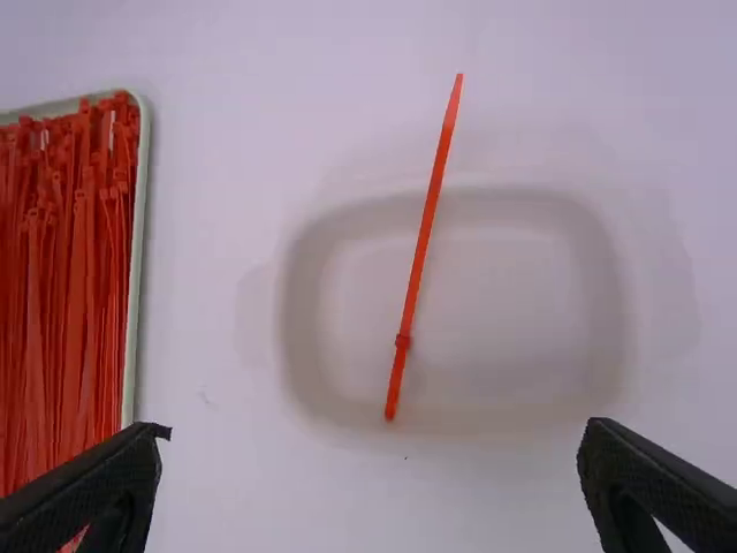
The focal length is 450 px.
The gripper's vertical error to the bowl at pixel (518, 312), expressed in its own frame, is 6 centimeters down.
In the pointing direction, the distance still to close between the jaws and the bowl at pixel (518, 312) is 16 centimeters.
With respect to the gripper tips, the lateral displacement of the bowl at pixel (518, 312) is 9 centimeters to the right.
